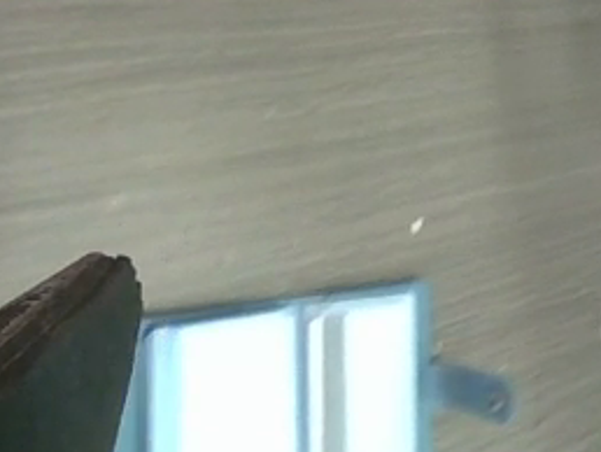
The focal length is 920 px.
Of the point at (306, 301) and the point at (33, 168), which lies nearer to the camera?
The point at (33, 168), by the look of it.
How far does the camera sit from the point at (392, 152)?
422 millimetres, roughly.
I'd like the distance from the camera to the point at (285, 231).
Looks like 391 millimetres.
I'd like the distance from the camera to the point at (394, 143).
About 423 millimetres from the camera.
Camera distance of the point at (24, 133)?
The depth is 328 millimetres.
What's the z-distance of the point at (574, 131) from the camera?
495 millimetres from the camera.
